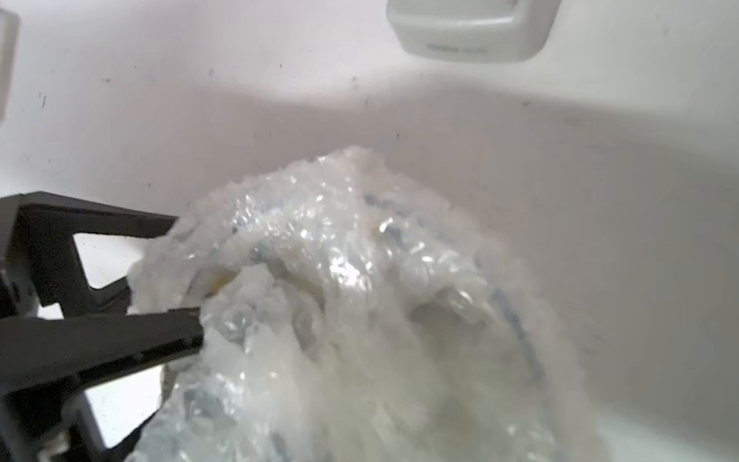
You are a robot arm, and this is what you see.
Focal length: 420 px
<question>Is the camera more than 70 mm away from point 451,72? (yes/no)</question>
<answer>yes</answer>
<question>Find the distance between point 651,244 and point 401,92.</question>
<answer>about 92 mm</answer>
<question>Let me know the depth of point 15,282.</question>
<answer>about 117 mm</answer>
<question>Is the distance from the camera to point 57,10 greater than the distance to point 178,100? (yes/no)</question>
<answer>yes</answer>
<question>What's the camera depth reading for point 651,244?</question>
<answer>about 137 mm</answer>
